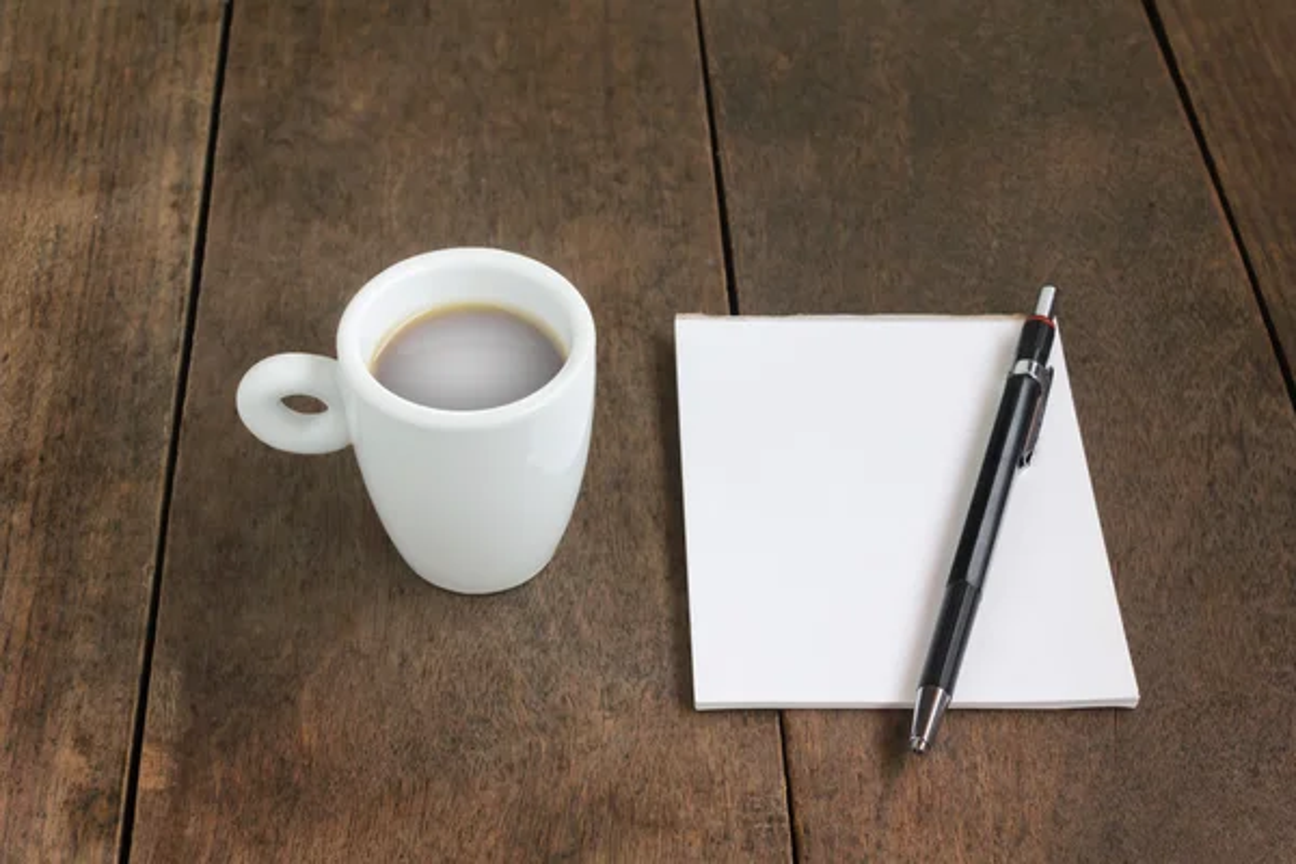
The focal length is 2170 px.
Confirm or deny: the notepad located at (880, 519) is wider than 30 cm.
no
Hey, how wide's the white coffee cup located at (446, 456)? In centimeters, please.
about 6.5 cm
What distance is there between the notepad located at (880, 519) and the pen clip located at (1035, 420)? In centimeters, please.
about 4.9 cm
Camera-to-notepad located at (880, 519) range? In centimeters, please.
about 53.7 cm
What depth would a depth sensor at the camera report for the ballpoint pen located at (983, 519)? In centimeters, please.
about 52.8 cm
